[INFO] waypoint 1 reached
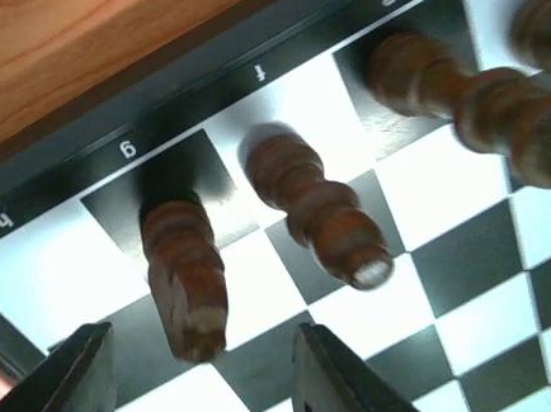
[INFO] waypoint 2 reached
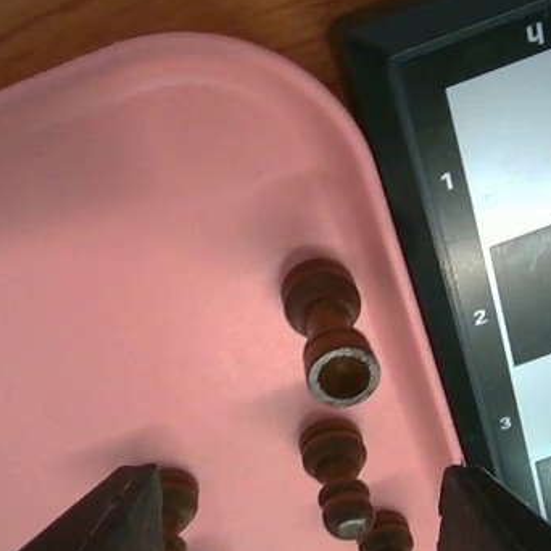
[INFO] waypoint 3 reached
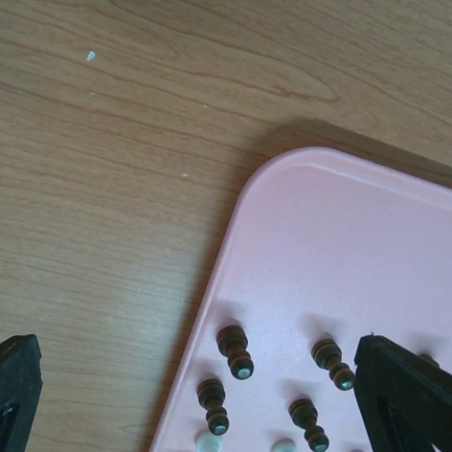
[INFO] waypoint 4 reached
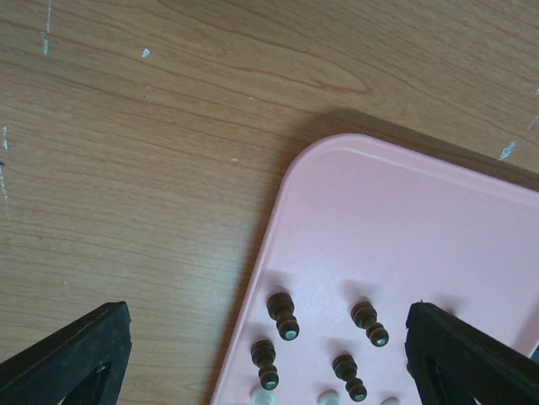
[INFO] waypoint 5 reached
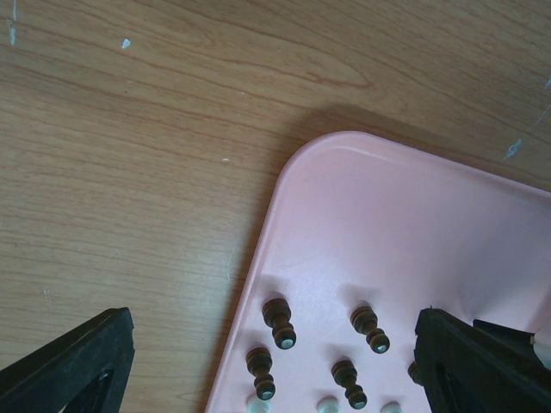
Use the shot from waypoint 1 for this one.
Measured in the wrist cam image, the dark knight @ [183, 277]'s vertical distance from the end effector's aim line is 1.6 cm up.
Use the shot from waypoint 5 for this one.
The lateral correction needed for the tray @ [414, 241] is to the right.
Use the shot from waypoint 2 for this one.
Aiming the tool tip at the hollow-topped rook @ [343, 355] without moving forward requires 0.7 cm right and 1.3 cm up.
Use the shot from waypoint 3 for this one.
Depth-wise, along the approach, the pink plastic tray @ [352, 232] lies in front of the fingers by 9.9 cm.
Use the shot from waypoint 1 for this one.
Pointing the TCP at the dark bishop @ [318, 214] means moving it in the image up.
